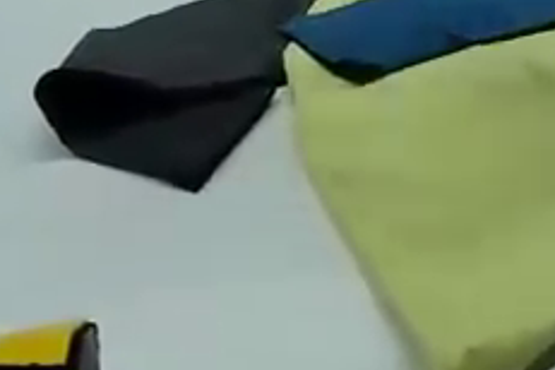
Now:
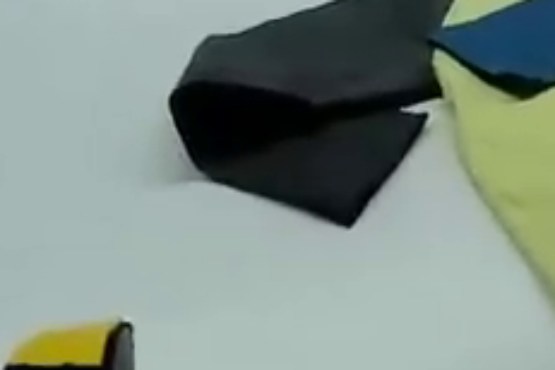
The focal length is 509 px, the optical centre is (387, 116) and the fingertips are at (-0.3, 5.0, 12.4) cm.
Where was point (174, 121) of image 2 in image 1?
[40, 106]
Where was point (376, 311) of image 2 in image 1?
[204, 271]
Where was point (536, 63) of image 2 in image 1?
[379, 51]
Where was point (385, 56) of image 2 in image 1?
[241, 46]
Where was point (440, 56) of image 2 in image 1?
[291, 45]
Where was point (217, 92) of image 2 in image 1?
[77, 80]
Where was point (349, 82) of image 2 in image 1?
[201, 71]
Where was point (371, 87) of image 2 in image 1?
[219, 76]
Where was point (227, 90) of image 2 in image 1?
[86, 77]
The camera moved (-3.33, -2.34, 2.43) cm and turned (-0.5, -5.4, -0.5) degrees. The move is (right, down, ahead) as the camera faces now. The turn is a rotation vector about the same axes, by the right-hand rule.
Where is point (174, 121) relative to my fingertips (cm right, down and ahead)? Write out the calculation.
Same point in image 1: (40, 106)
Lens distortion: too large to triangulate
Depth ≈ 26.0 cm
Right of the camera ≈ -11.6 cm
Down from the camera ≈ 0.3 cm
From the fingertips = (right, down, depth) − fingertips = (-11.6, 0.3, 26.0) − (-0.3, 5.0, 12.4) = (-11.3, -4.7, 13.6) cm
Is that point where the fingertips would close? no
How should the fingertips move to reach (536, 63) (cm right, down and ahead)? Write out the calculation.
Same point in image 1: (379, 51)
Lens distortion: too large to triangulate
Depth ≈ 33.1 cm
Right of the camera ≈ 10.0 cm
Down from the camera ≈ -3.5 cm
From the fingertips = (right, down, depth) − fingertips = (10.0, -3.5, 33.1) − (-0.3, 5.0, 12.4) = (10.3, -8.5, 20.7) cm
Is that point where the fingertips would close? no
